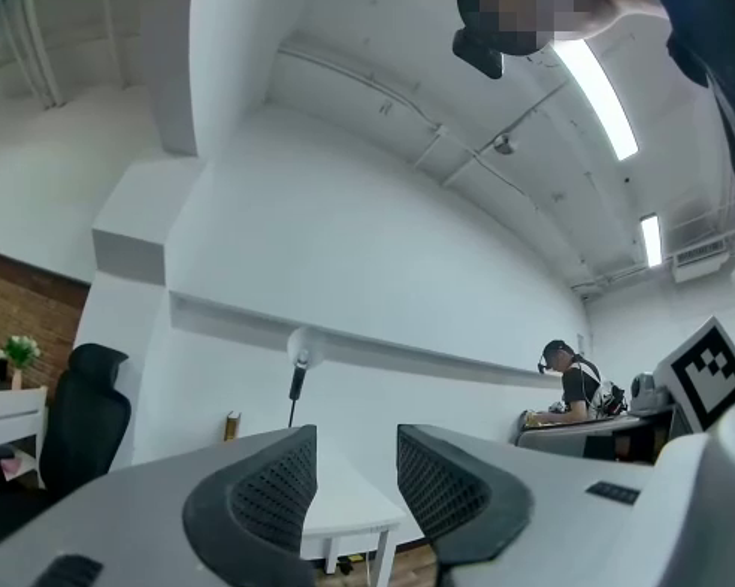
Q: Give me the depth of the lamp at (301, 365). Tell me briefly.
A: About 0.77 m from the camera.
Q: Measure the straight-line distance from the lamp at (301, 365) to the spot at pixel (381, 430). Tell me briefly.
A: Roughly 0.81 m in a straight line.
Q: Does the spot at pixel (185, 214) appear closer to the camera than the spot at pixel (478, 181) in this picture? Answer yes or no.
A: yes
Q: From the spot at pixel (197, 305), how far is the spot at pixel (510, 156)? Tell me briefly.
A: About 2.48 m.
Q: Kindly provide the distance between the spot at pixel (405, 392) and the spot at pixel (185, 214). Tell me briefly.
A: Around 1.58 m, point to point.
Q: What's the difference between how far the spot at pixel (348, 227) is and how far the spot at pixel (197, 305) is from the camera? Tell me briefly.
A: About 0.38 m.
Q: Of the two, the spot at pixel (510, 156) and the spot at pixel (405, 392), which is closest to the camera? Answer in a sentence.
A: The spot at pixel (405, 392) is closer.
